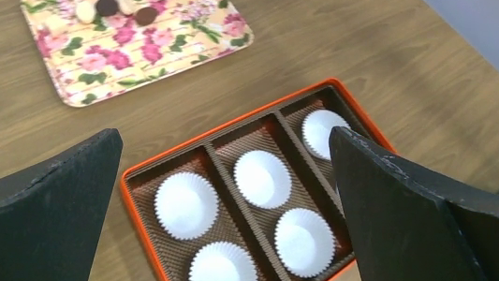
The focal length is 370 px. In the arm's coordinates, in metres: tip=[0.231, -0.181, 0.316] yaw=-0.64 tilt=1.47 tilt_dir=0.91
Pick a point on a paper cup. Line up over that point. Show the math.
Paper cup: at (223, 277)
Going straight down, the gripper lands at: (174, 260)
Offset right in the image ≈ 0.051 m
Offset up in the image ≈ -0.017 m
Image right, in the arm's axes = (cos(yaw), sin(yaw)) = (cos(-0.64), sin(-0.64)) = (0.802, -0.597)
Image up, in the arm's axes = (-sin(yaw), cos(yaw)) = (0.597, 0.802)
Move = offset right * image right + offset up * image up = 0.051 * (0.802, -0.597) + (-0.017) * (0.597, 0.802) = (0.031, -0.044) m
Target = tip + move = (0.231, -0.181) + (0.031, -0.044) = (0.262, -0.225) m
Distance to move = sqrt(0.031^2 + (-0.044)^2) = 0.054 m
Lined up to begin with (within 0.02 m)? 0.054 >= 0.02, so no
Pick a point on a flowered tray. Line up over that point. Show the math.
Flowered tray: at (109, 57)
Going straight down, the gripper lands at: (174, 260)
Offset right in the image ≈ -0.111 m
Offset up in the image ≈ 0.259 m
Image right, in the arm's axes = (cos(yaw), sin(yaw)) = (cos(-0.64), sin(-0.64)) = (0.802, -0.597)
Image up, in the arm's axes = (-sin(yaw), cos(yaw)) = (0.597, 0.802)
Move = offset right * image right + offset up * image up = -0.111 * (0.802, -0.597) + 0.259 * (0.597, 0.802) = (0.066, 0.274) m
Target = tip + move = (0.231, -0.181) + (0.066, 0.274) = (0.297, 0.093) m
Distance to move = sqrt(0.066^2 + 0.274^2) = 0.282 m
Lined up to begin with (within 0.02 m)? 0.282 >= 0.02, so no
